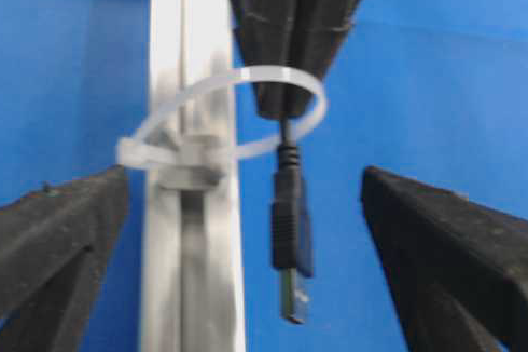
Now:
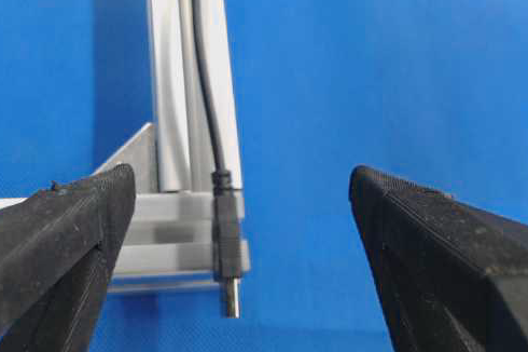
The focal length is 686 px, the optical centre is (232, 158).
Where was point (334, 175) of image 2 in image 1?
out of view
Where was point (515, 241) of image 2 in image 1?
on the gripper
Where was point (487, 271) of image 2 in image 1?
on the gripper
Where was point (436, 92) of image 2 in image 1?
out of view
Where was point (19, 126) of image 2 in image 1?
out of view
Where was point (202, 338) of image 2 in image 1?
out of view
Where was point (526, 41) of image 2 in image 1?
out of view
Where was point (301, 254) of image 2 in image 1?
out of view
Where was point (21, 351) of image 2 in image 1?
on the gripper
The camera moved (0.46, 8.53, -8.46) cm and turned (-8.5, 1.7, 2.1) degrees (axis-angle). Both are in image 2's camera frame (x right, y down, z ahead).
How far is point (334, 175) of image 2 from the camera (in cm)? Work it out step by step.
In image 1: out of view, so can't triangulate
Depth by eye ~ 28.8 cm
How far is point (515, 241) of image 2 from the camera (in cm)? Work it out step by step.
In image 1: it moves with the camera, so can't triangulate
Depth by eye ~ 9.7 cm
